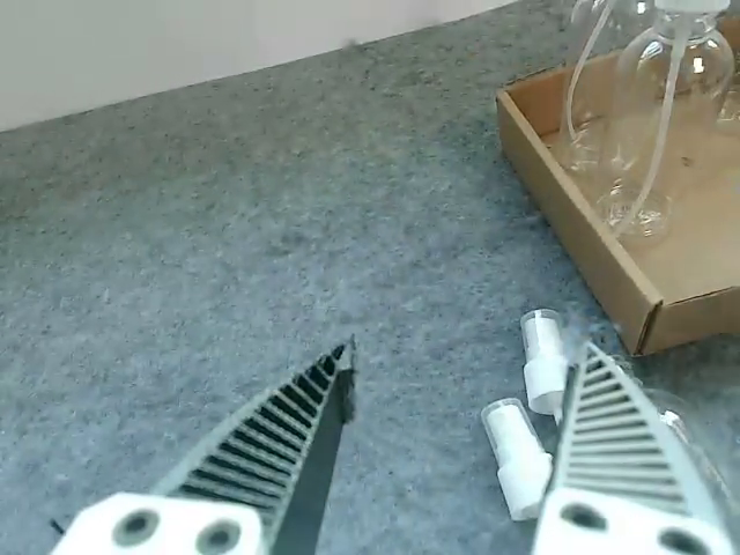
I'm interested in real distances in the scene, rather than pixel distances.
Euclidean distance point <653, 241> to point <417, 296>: 11.7 centimeters
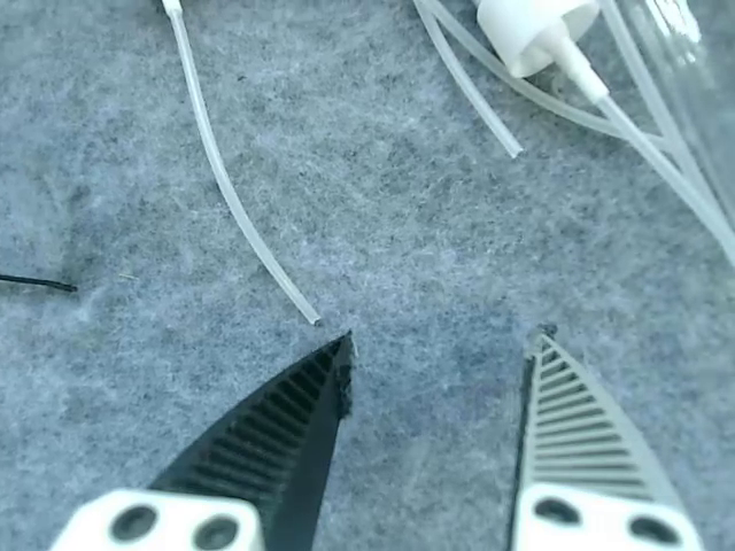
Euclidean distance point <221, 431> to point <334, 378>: 3.0 centimeters
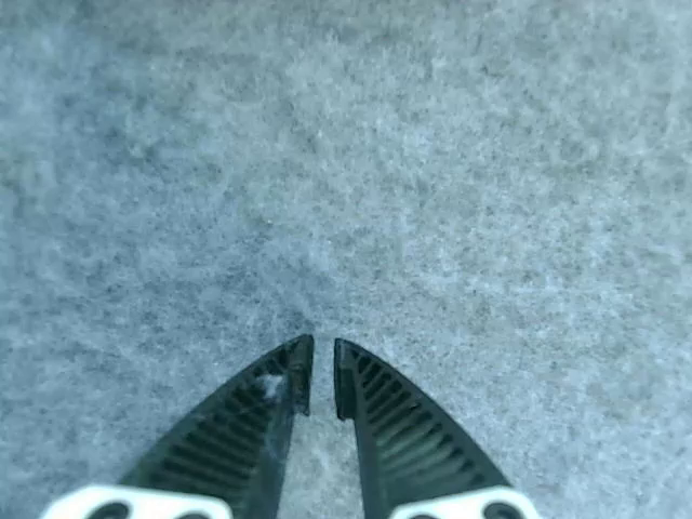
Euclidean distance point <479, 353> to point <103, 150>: 11.8 centimeters
